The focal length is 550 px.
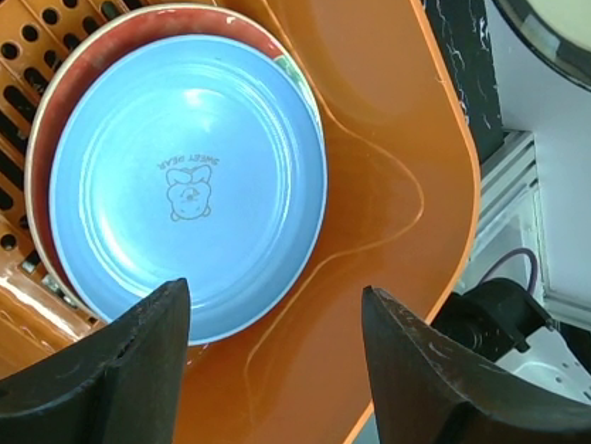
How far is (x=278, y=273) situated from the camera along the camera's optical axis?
0.41 m

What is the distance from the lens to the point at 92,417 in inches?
2.81

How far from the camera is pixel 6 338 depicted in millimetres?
266

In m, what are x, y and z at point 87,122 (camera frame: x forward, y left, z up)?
(0.305, 0.116, 0.055)

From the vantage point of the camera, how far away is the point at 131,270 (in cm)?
35.2

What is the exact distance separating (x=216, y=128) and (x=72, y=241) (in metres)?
0.12

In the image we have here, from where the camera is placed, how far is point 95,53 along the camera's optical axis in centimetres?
30.5

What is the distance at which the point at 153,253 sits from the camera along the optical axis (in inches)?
14.26

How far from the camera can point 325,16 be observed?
13.46 inches

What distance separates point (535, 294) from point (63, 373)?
87.1 cm

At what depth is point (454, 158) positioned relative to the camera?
14.57 inches

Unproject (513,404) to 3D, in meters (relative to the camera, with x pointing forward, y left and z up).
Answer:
(0.069, -0.027, -0.023)

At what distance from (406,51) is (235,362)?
0.814ft

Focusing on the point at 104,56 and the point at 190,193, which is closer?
the point at 104,56

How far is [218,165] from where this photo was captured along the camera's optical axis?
382 mm

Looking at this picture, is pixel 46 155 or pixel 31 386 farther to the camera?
pixel 46 155

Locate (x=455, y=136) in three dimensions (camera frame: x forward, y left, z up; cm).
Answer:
(35.6, -10.3, 5.5)

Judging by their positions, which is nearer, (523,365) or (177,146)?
(177,146)

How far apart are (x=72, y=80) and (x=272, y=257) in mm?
188

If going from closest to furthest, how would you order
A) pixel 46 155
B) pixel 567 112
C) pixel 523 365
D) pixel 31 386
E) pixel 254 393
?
pixel 31 386 < pixel 46 155 < pixel 254 393 < pixel 523 365 < pixel 567 112

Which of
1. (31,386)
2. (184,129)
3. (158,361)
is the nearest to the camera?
(31,386)

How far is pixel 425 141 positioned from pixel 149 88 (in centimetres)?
18.3

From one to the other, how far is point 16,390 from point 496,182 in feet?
2.33
